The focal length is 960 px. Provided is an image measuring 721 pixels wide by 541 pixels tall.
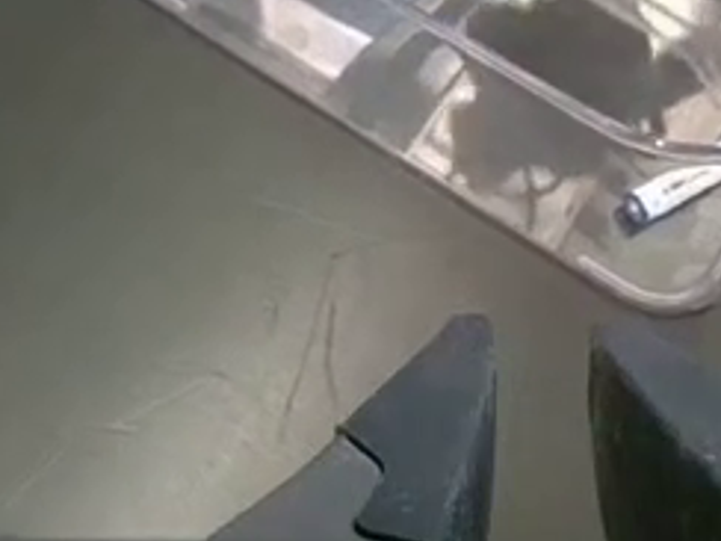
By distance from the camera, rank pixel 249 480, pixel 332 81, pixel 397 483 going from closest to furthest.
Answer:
pixel 397 483
pixel 249 480
pixel 332 81

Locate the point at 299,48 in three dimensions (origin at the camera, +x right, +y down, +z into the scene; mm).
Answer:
(-18, -69, 295)

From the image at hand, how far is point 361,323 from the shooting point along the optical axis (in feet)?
0.871

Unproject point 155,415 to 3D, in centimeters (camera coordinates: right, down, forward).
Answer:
(-5.2, 3.7, 25.5)

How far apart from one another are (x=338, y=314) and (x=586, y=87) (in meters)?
0.107

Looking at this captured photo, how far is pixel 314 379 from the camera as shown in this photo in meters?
0.260

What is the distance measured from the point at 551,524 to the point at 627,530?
166mm

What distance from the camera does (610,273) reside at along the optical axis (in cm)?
27.2

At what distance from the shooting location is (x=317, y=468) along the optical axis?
0.234 ft

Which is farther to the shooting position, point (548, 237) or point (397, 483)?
point (548, 237)

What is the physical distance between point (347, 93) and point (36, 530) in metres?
0.145

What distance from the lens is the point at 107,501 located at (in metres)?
0.248

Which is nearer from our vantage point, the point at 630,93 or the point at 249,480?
the point at 249,480

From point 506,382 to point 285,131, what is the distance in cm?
9.8

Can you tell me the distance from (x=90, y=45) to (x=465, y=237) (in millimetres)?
128

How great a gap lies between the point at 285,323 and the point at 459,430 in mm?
190

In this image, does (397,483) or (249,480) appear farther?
(249,480)

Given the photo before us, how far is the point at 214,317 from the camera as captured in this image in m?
0.265

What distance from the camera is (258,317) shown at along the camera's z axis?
0.871 ft

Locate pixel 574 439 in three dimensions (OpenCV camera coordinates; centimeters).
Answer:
(5.8, 4.5, 25.6)

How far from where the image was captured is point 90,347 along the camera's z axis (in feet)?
0.857

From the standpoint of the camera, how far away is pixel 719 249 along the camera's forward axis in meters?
0.276

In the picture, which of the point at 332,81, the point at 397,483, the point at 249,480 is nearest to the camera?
the point at 397,483
